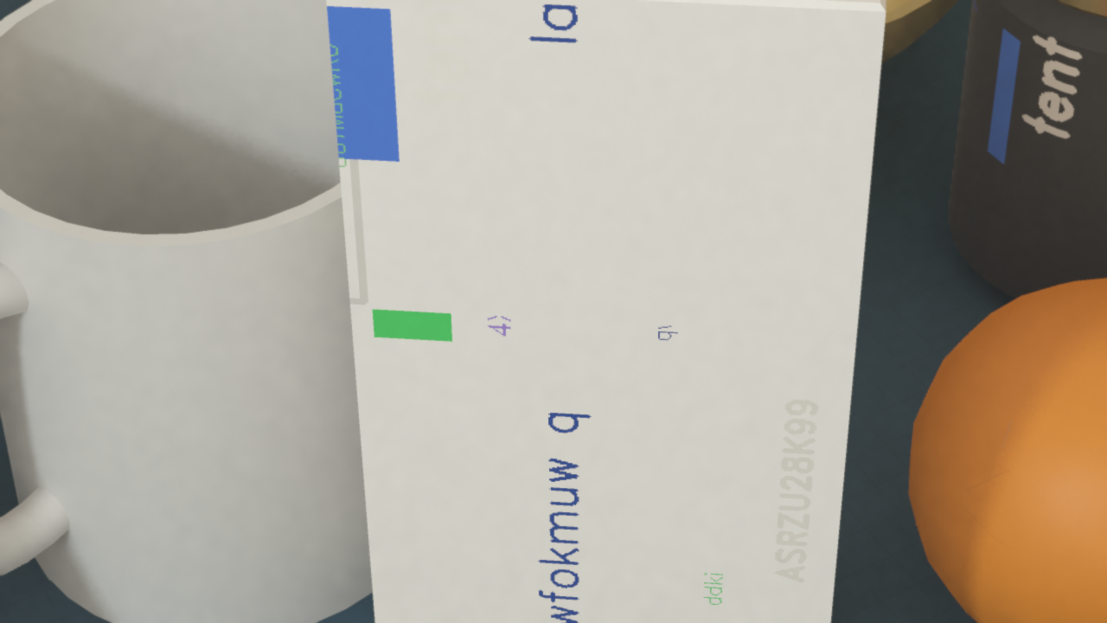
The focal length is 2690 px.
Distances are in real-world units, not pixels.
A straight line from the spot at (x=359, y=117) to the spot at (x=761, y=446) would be 3.3 inches long.
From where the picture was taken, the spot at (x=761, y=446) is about 16.2 inches away.
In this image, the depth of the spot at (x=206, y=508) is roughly 19.4 inches.
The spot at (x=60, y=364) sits 18.8 inches from the camera.
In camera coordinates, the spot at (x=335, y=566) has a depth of 20.2 inches.
